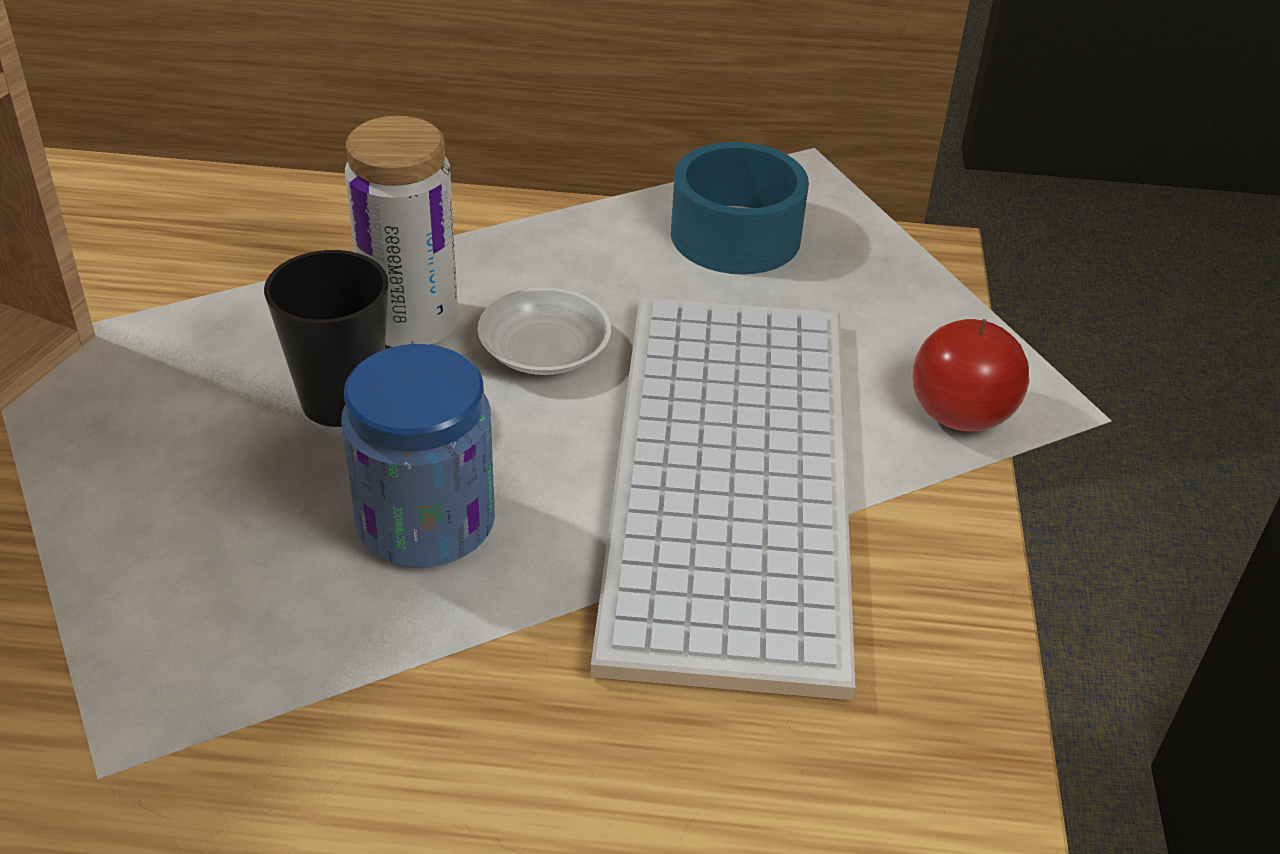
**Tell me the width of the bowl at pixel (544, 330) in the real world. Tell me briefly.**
Just about 3.2 inches.

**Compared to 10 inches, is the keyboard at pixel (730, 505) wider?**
no

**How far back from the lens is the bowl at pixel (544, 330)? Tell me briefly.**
Approximately 35.8 inches.

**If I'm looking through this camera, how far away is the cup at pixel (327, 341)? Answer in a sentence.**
The camera is 31.0 inches from the cup at pixel (327, 341).

